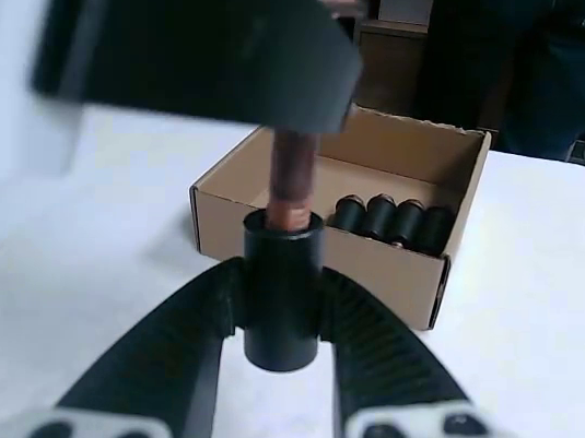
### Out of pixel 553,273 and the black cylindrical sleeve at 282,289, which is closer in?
The black cylindrical sleeve at 282,289

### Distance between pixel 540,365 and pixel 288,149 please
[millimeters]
233 mm

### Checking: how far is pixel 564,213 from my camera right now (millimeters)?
392 mm

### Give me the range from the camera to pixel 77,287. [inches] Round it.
12 in

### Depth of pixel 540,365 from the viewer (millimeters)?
276 mm

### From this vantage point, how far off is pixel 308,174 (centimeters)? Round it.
12 cm

